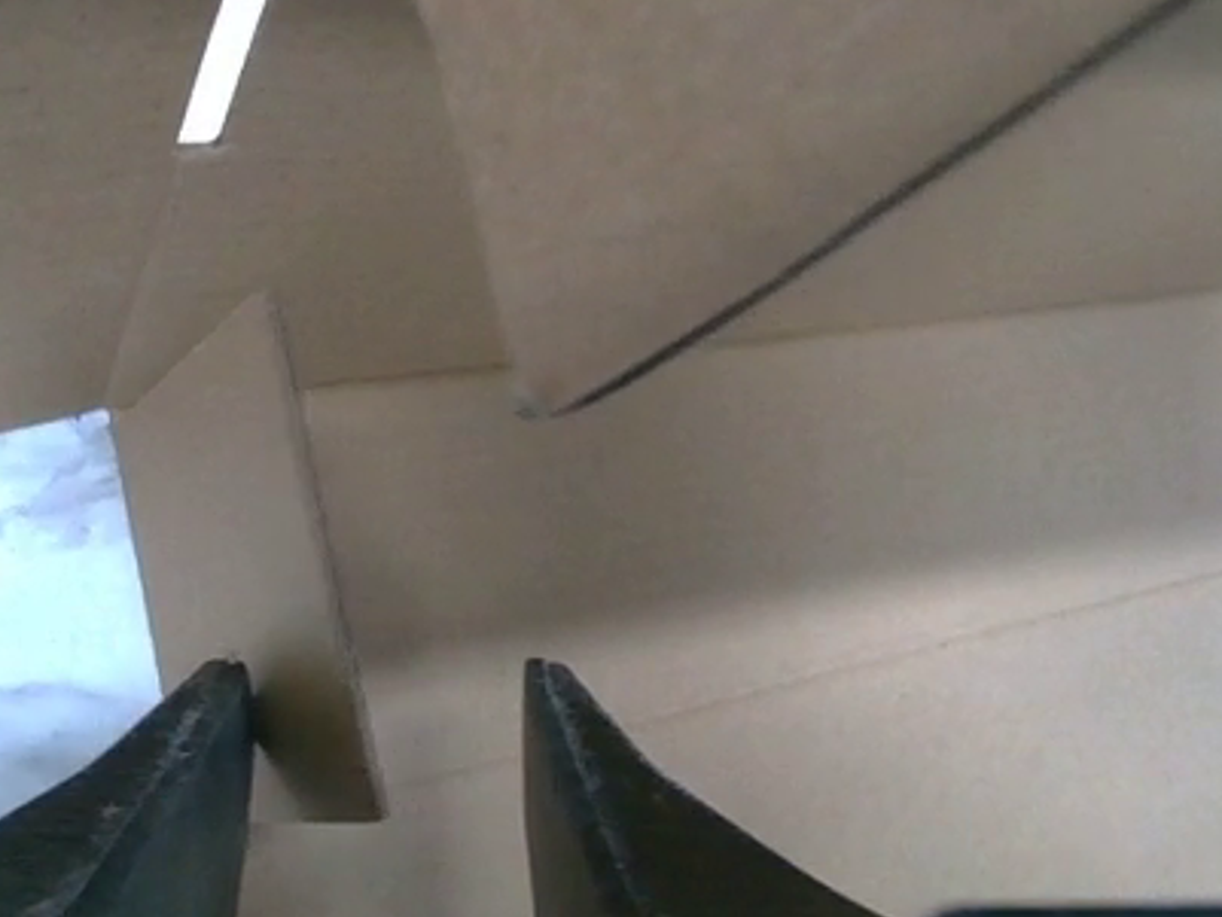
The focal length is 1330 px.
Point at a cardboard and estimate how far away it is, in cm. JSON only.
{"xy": [214, 446], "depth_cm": 15.6}
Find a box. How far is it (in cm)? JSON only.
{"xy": [870, 492], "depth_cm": 23.8}
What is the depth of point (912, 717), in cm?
23.3
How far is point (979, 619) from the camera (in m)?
0.243
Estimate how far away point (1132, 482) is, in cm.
26.6
